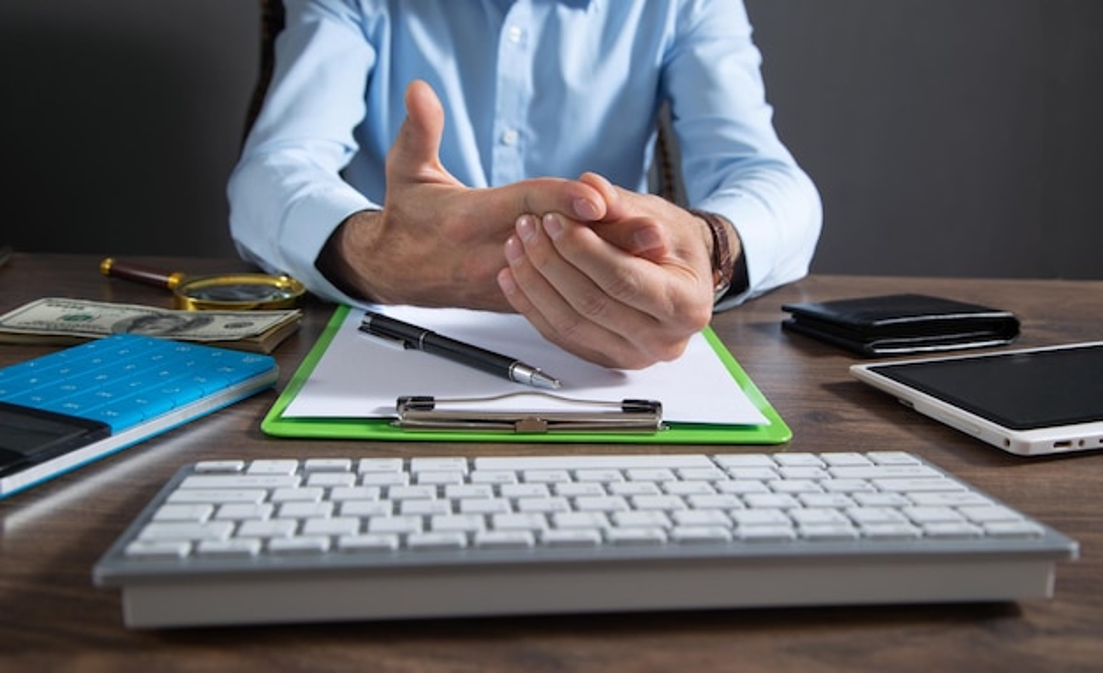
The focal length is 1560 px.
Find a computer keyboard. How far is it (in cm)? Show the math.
Position in the image: (566, 536)
Edge pixels: (108, 550), (1073, 543)
Apparent span = sqrt((1073 - 108)^2 + (550 - 543)^2) = 965 px
Actual span ≈ 33.5 cm
Distance from the camera = focal length * actual span / apparent span = 1560 * 33.5 / 965 = 54.2 cm
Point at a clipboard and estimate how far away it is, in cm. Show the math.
Position in the image: (478, 434)
Edge pixels: (272, 407), (784, 423)
Apparent span = sqrt((784 - 272)^2 + (423 - 407)^2) = 512 px
Actual span ≈ 22.4 cm
Distance from the camera = focal length * actual span / apparent span = 1560 * 22.4 / 512 = 68.2 cm
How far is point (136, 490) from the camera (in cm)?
61.5
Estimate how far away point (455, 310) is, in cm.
89.6
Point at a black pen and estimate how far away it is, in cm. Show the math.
Position in the image: (455, 351)
Edge pixels: (363, 319), (559, 384)
Apparent span = sqrt((559 - 363)^2 + (384 - 319)^2) = 206 px
Actual span ≈ 10.2 cm
Distance from the camera = focal length * actual span / apparent span = 1560 * 10.2 / 206 = 77.2 cm
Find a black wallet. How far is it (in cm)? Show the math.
Position in the image: (903, 325)
Edge pixels: (784, 321), (1017, 328)
Apparent span = sqrt((1017 - 784)^2 + (328 - 321)^2) = 233 px
Actual span ≈ 12.8 cm
Distance from the camera = focal length * actual span / apparent span = 1560 * 12.8 / 233 = 85.7 cm
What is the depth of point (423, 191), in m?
0.85
